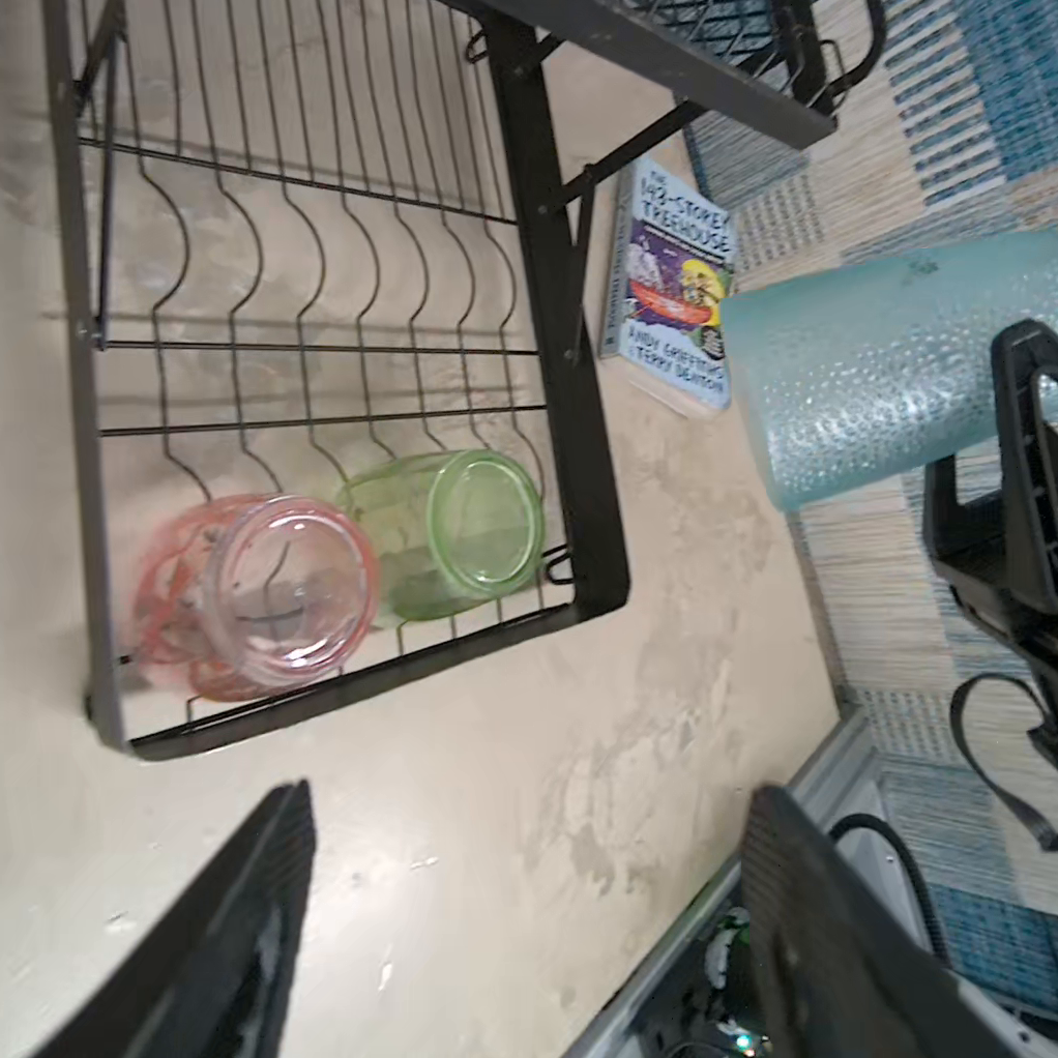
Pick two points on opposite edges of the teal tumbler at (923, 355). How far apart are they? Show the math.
True span ≈ 6.7 cm
Opposite edges: (889, 256), (956, 451)
Apparent span = √((956 − 889)² + (451 − 256)²) = 206 px
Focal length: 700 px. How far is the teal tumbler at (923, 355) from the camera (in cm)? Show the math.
Depth = focal length × true span ÷ apparent span = 700 × 6.7 ÷ 206 = 22.8 cm
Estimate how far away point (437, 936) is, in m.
0.38
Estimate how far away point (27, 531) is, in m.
0.29
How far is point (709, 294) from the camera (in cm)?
64.1
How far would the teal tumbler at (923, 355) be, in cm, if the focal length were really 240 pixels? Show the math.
Depth = focal length × true span ÷ apparent span = 240 × 6.7 ÷ 206 = 7.8 cm
